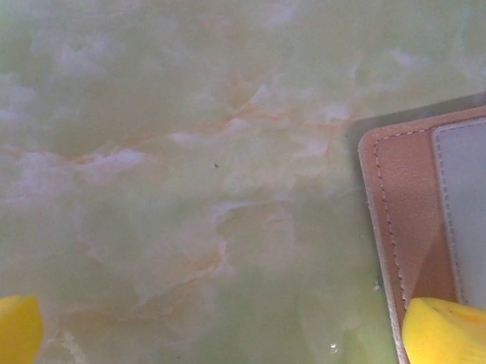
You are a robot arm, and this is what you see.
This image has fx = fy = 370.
<question>The tan card holder at pixel (x=401, y=160) — how far ahead of the fingertips along the approach axis in millimeters? Leave out the unit.</question>
<answer>16</answer>
<question>Need the left-right offset of the tan card holder at pixel (x=401, y=160) wrt the fingertips. (in millimeters) Leave out the unit. Use signs: + is left.</question>
<answer>-46</answer>
<question>To aim straight at the tan card holder at pixel (x=401, y=160), how far up or down in the gripper frame should the gripper travel in millimeters? Leave out the unit. Use signs: + is down.</question>
<answer>-31</answer>
